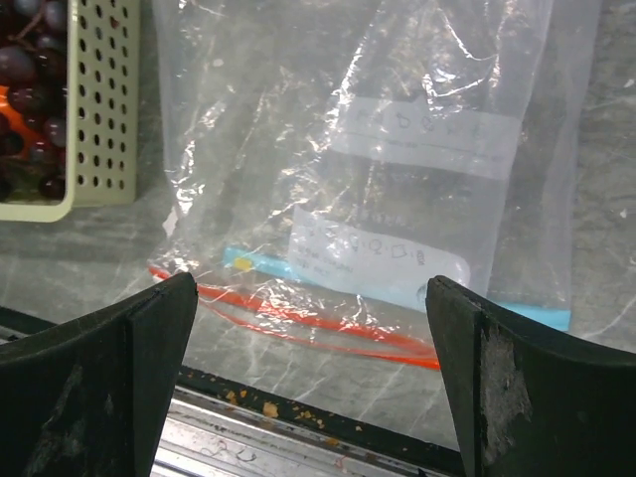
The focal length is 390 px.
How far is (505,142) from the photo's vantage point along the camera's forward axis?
0.784 ft

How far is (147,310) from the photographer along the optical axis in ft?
0.36

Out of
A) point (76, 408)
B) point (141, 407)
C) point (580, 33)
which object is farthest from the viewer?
point (580, 33)

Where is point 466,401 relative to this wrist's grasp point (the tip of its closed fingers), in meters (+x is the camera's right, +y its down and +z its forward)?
(0.043, 0.030, -0.040)

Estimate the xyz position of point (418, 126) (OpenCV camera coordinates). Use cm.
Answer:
(6.2, -7.2, 25.9)

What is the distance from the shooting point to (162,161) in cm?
32.8

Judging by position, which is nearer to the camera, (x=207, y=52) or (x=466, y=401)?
(x=466, y=401)

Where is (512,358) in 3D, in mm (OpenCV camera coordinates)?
(39, 26, 82)

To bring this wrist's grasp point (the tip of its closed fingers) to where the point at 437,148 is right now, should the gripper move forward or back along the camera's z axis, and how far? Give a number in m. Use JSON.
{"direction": "forward", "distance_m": 0.107}

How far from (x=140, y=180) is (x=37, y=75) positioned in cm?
10.5

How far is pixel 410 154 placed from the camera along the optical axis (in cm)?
26.5

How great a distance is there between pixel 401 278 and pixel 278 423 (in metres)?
0.17

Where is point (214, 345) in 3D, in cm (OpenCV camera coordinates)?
(-9.4, 9.3, 33.0)

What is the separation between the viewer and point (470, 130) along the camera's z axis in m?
0.24

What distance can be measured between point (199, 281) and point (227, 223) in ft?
0.18

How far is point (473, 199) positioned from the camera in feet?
0.86

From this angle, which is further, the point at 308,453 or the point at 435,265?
the point at 308,453

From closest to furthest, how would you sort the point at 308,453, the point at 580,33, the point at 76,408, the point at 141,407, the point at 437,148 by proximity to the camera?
the point at 76,408 → the point at 141,407 → the point at 437,148 → the point at 580,33 → the point at 308,453

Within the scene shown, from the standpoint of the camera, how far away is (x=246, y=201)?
1.039 feet

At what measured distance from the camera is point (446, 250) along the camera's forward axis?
0.934ft

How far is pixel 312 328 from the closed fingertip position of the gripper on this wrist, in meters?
0.18

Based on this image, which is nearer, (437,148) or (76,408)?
(76,408)

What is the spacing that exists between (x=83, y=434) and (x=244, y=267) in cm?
24.1

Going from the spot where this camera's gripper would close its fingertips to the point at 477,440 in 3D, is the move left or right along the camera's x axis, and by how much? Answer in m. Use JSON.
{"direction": "right", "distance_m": 0.043}

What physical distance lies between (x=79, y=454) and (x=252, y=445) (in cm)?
28.6

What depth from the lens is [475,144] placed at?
0.809 ft

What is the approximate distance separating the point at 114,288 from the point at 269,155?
0.591 feet
